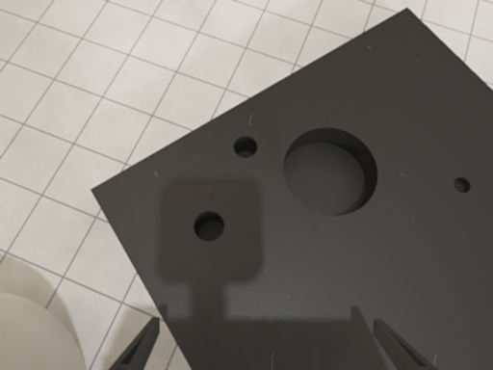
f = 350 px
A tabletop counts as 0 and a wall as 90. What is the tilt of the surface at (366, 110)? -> approx. 0°
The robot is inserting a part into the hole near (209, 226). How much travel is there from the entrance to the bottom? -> approx. 0.8 inches
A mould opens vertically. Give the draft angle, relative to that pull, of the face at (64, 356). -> approx. 2°
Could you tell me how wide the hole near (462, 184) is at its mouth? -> approx. 0.3 inches
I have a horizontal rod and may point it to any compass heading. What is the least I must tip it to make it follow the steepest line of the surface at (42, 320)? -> approx. 88°
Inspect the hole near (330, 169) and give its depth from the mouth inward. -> approx. 0.7 inches
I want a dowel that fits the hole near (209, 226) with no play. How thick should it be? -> approx. 0.5 inches
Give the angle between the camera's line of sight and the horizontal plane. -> approx. 71°
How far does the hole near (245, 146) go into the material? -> approx. 0.7 inches
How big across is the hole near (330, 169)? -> approx. 1.8 inches
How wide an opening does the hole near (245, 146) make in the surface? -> approx. 0.5 inches
